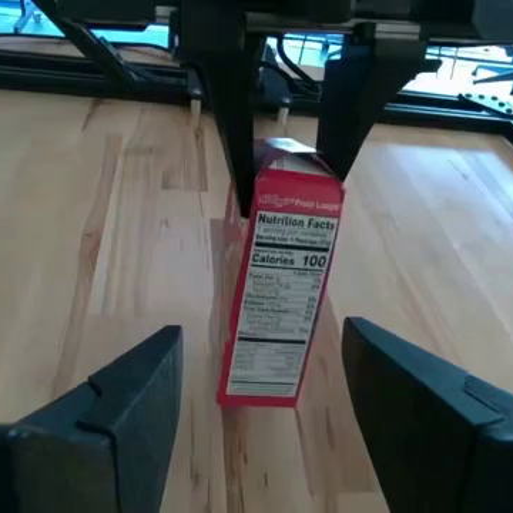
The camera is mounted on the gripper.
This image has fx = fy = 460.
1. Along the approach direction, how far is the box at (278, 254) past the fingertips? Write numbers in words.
ten centimetres
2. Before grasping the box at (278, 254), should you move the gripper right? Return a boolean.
true
